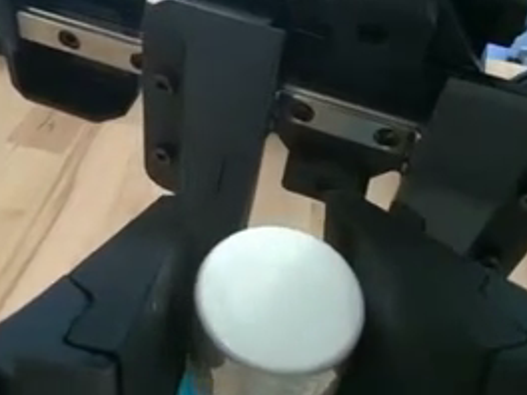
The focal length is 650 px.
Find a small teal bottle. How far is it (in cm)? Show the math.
Position in the image: (280, 308)
Endpoints: (196, 337), (344, 362)
Size in pixels = √((344 − 196)² + (362 − 337)²) = 150 px
Real size ≈ 1.9 cm
Distance = focal length × real size ÷ size in pixels = 650 × 1.9 ÷ 150 = 8.2 cm
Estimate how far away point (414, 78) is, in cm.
14.3
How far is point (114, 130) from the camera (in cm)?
49.2
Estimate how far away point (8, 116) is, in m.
0.490
